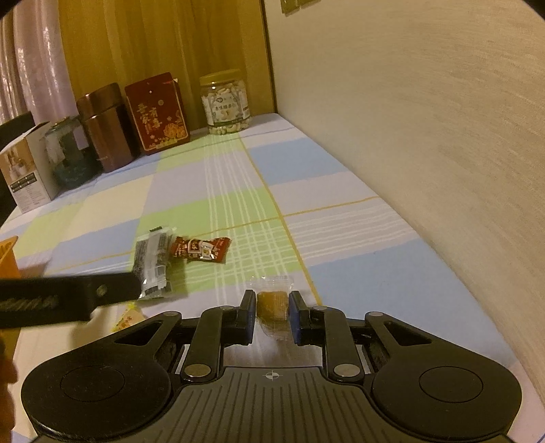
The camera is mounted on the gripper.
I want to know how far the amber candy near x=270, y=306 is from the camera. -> About 5.2 inches.
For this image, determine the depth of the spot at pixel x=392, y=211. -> Around 10.0 inches.
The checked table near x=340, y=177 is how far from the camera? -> About 12.6 inches.
